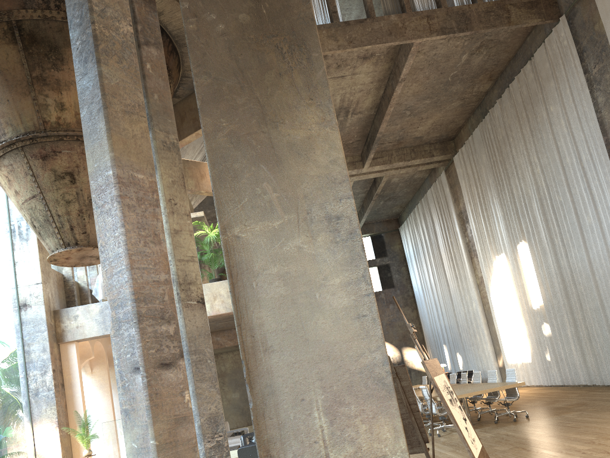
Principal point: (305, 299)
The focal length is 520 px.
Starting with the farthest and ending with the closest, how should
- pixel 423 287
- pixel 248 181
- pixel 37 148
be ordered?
1. pixel 423 287
2. pixel 37 148
3. pixel 248 181

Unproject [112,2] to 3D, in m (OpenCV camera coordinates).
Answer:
(-1.33, -2.06, 3.63)

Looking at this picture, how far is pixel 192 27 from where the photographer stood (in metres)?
4.34

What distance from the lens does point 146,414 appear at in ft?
10.1

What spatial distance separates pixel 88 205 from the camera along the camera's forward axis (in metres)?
6.40

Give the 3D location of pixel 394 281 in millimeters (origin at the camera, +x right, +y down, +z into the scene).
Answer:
(4845, -1016, 28479)

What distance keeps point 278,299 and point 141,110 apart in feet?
5.38

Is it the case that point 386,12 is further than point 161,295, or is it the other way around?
point 386,12

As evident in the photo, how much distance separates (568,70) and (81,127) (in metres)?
11.3

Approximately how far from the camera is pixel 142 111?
359 cm

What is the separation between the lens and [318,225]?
4.12 meters

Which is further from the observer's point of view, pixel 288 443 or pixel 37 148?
pixel 37 148

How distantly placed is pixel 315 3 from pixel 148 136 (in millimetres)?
10836

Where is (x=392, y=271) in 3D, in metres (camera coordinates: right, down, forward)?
(4.79, -1.57, 28.56)

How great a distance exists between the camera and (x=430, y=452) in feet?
29.0

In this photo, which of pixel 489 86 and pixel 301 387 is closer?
pixel 301 387

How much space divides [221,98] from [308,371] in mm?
2303

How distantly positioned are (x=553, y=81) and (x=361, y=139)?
22.0ft

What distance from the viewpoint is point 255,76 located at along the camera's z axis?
14.1ft

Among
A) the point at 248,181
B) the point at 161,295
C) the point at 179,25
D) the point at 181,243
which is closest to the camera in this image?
the point at 161,295

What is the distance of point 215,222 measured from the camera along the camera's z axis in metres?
22.0

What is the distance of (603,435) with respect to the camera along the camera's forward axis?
751 centimetres

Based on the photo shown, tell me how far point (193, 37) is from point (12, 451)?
150ft
